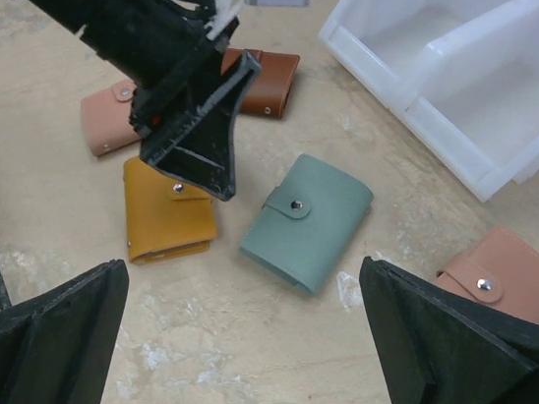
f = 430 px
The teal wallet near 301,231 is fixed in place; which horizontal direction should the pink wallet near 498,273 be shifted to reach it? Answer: Left.
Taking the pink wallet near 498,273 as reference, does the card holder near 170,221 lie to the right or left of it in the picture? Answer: Left.
